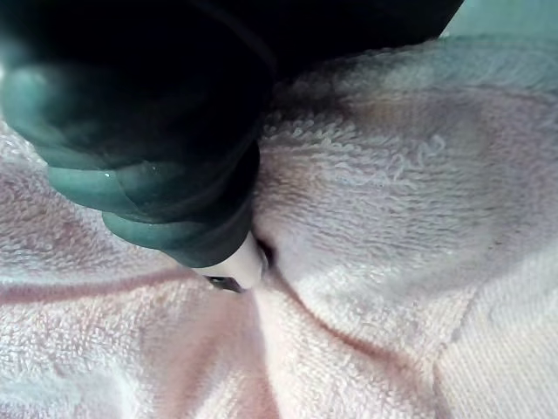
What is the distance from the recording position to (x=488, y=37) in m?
0.06

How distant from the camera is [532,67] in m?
0.06

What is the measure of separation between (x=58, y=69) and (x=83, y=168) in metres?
0.02

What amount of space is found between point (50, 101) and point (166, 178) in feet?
0.07

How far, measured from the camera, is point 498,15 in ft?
0.24

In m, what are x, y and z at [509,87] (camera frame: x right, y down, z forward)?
(0.061, -0.033, 0.067)

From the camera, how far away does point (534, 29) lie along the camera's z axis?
76 millimetres

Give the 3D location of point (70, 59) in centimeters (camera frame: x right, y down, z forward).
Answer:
(-2.7, -2.1, 3.5)

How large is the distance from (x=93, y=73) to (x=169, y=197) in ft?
0.09

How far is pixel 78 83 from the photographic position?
0.04 meters

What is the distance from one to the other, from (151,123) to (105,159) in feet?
0.04

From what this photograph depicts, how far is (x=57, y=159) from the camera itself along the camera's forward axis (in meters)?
0.05

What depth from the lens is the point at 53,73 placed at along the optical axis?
0.04 metres

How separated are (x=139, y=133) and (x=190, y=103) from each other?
0.01 meters

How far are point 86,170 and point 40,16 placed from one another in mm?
25

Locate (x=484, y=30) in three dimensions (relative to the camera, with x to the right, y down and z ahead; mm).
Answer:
(57, -51, 70)

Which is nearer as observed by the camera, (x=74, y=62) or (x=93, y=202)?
(x=74, y=62)

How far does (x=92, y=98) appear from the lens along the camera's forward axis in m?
0.04

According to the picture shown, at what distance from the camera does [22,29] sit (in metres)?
0.03
